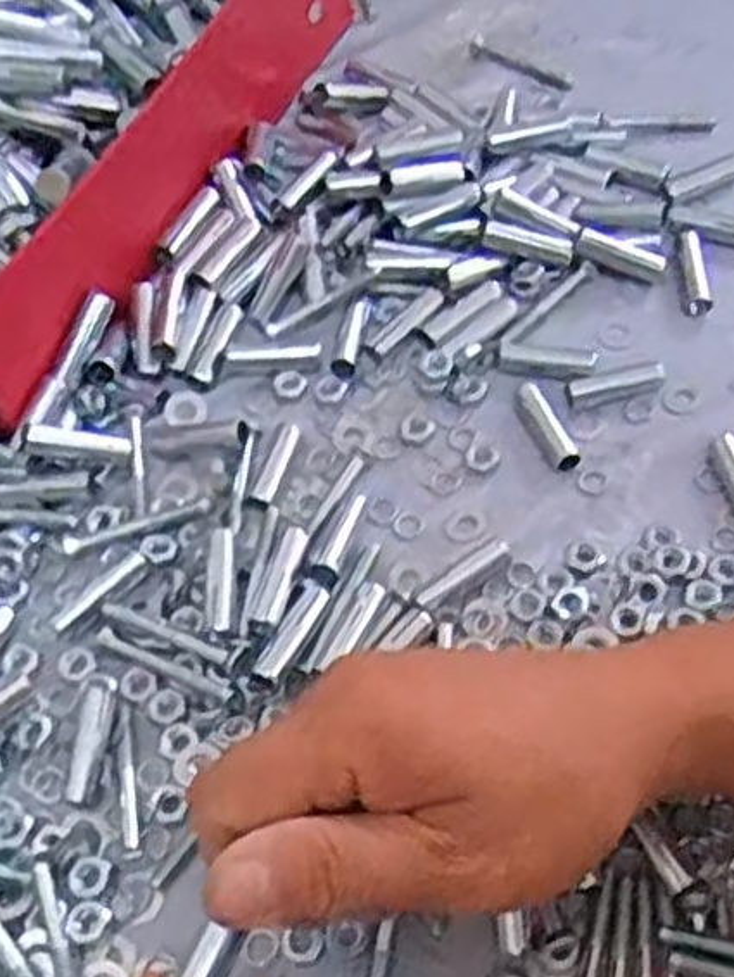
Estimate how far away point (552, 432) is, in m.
0.46
